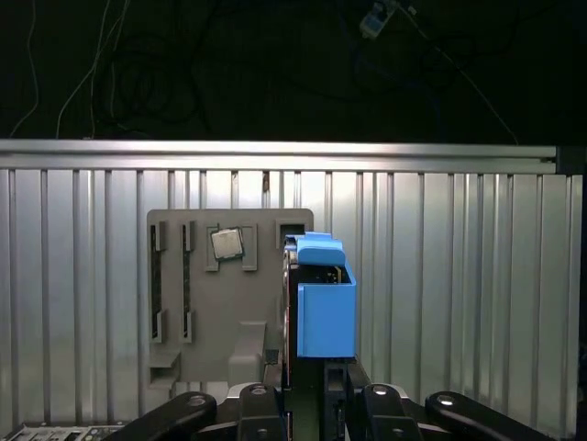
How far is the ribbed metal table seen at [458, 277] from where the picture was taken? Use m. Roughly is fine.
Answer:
0.47 m, roughly.
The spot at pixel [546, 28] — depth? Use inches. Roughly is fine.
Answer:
Looks like 51 in.
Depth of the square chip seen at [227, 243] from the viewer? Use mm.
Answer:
I'd say 442 mm.
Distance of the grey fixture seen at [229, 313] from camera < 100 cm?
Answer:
Yes.
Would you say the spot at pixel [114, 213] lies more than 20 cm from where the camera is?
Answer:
Yes.
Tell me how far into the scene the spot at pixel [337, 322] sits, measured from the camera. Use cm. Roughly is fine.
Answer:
12 cm.
